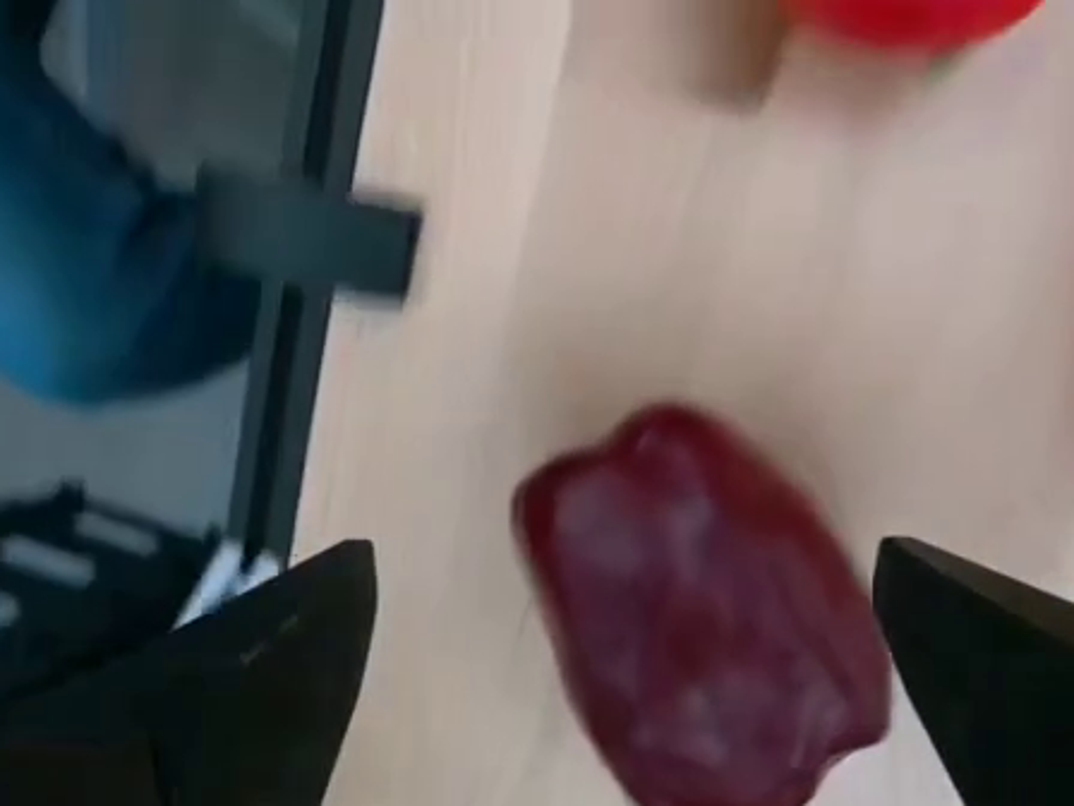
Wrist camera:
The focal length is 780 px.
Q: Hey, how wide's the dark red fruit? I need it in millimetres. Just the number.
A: 60
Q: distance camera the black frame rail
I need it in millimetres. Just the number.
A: 201
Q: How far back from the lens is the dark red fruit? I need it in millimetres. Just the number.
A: 144
